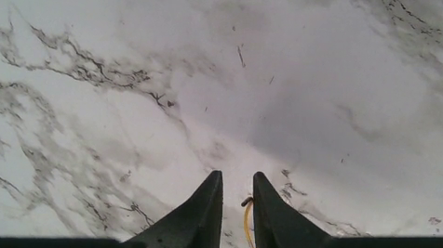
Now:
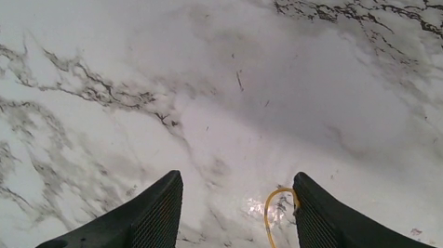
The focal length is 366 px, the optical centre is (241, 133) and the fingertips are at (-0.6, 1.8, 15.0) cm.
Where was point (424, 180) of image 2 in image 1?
out of view
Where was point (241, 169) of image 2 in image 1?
[243, 153]
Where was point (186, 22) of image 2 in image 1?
out of view
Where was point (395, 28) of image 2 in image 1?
out of view
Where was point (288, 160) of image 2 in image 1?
[294, 142]
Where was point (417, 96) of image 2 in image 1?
[439, 70]
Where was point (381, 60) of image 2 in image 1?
[399, 30]
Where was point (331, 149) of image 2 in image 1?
[341, 130]
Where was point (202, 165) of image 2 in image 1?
[200, 149]
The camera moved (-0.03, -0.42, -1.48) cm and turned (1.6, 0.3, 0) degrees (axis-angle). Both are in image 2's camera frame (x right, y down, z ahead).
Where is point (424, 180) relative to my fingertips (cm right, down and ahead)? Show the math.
In image 1: out of view, so can't triangulate
Depth ≈ 15.3 cm
Right of the camera = (x − centre x) × depth / focal length = (424 − 241) × 15.3 / 366 = 7.7 cm
Down from the camera = (y − centre y) × depth / focal length = (180 − 133) × 15.3 / 366 = 2.0 cm
Offset = (right, down, depth) − fingertips = (7.7, 2.0, 15.3) − (-0.6, 1.8, 15.0) = (8.3, 0.2, 0.3) cm
Between the fingers? no
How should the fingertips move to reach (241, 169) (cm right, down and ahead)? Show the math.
In image 1: (243, 153)
Lens distortion: small
With the camera's turn undone = (243, 153) rotated by (-1.6, -0.3, 0) degrees = (241, 163)
Shift in y = 163 − 169 = -6 px, too small to triangulate
Depth ≈ 18.4 cm
Right of the camera = (x − centre x) × depth / focal length = (241 − 241) × 18.4 / 366 = 0.0 cm
Down from the camera = (y − centre y) × depth / focal length = (169 − 133) × 18.4 / 366 = 1.8 cm
Offset = (right, down, depth) − fingertips = (0.0, 1.8, 18.4) − (-0.6, 1.8, 15.0) = (0.6, 0.0, 3.4) cm
Between the fingers? no
